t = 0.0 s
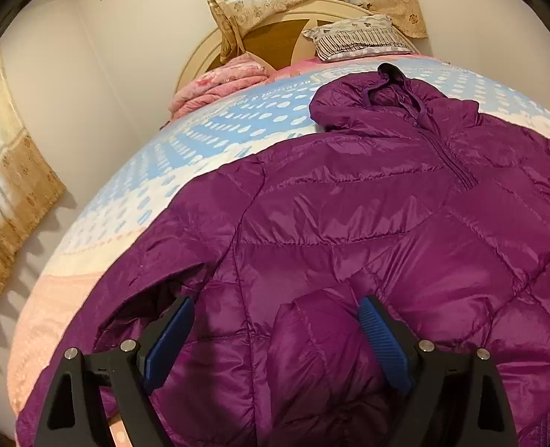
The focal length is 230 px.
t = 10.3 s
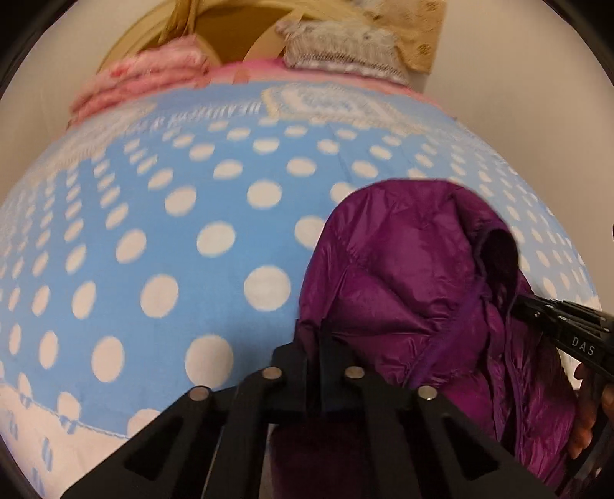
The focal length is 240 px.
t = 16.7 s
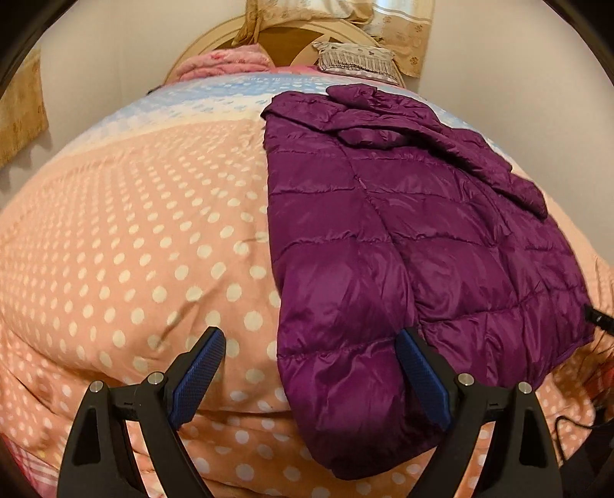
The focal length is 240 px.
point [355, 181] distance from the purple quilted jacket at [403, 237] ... 2.8 in
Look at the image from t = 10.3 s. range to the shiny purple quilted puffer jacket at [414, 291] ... 5.4 in
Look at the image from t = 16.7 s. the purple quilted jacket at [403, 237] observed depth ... 5.9 in
